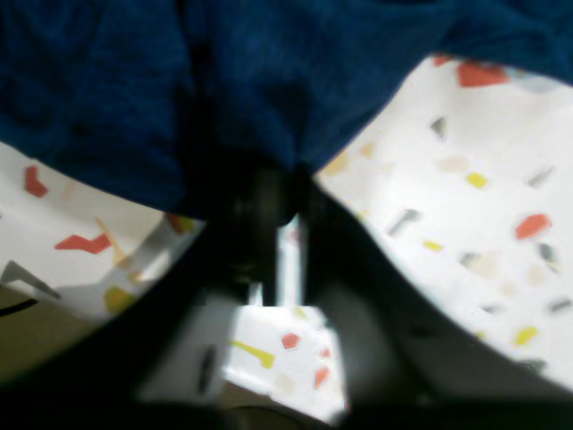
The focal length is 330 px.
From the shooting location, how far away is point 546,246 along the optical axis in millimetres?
131

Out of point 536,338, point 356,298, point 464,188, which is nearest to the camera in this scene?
point 356,298

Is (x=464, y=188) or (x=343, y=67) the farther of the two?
(x=464, y=188)

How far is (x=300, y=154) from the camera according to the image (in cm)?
10.5

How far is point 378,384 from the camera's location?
0.061 m

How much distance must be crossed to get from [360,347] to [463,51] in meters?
0.089

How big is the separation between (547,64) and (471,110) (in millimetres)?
22

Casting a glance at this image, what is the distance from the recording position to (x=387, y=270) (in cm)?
7.1

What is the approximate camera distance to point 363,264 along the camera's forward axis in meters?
0.072

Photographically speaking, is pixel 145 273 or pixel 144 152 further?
pixel 145 273

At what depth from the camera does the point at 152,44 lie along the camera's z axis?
0.303 feet

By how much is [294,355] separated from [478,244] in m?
0.096

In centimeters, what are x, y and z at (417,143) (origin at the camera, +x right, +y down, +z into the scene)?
(4.6, -2.5, 11.5)

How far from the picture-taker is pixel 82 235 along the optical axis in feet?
0.443

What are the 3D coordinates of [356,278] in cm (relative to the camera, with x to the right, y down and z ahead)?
(1.5, 1.4, 7.0)

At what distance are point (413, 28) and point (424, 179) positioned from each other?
5.1 centimetres

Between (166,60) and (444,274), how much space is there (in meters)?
0.131

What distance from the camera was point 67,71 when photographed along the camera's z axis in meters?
0.097

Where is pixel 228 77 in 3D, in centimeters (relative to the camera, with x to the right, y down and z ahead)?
(-1.7, -4.0, 9.4)

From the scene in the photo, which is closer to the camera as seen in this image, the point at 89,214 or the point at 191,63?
the point at 191,63

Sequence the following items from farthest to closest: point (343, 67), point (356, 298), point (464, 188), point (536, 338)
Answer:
1. point (536, 338)
2. point (464, 188)
3. point (343, 67)
4. point (356, 298)

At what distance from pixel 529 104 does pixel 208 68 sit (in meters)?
0.104

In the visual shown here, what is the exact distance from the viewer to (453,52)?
0.097m
